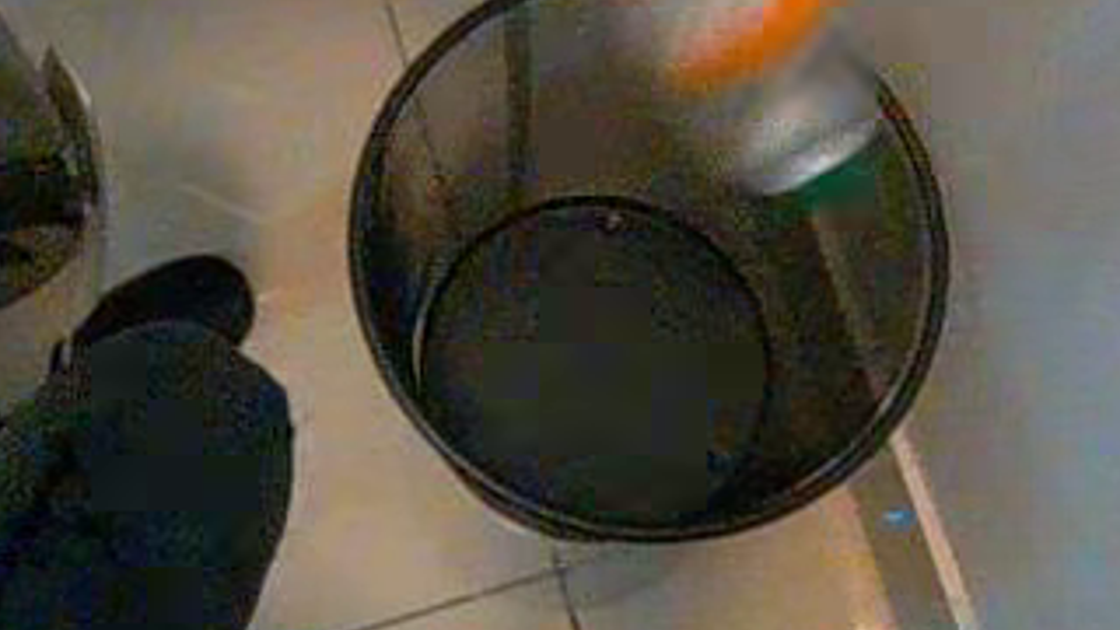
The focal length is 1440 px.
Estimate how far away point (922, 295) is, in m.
0.605
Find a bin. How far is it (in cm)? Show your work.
Position in the image: (407, 166)
Edges: (356, 177), (930, 368)
Apparent span = √((930 - 356)² + (368 - 177)²) = 605 px
Actual span ≈ 26.7 cm
Depth = focal length · actual span / apparent span = 1440 · 26.7 / 605 = 63.6 cm
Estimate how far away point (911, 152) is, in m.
0.587
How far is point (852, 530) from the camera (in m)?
0.775
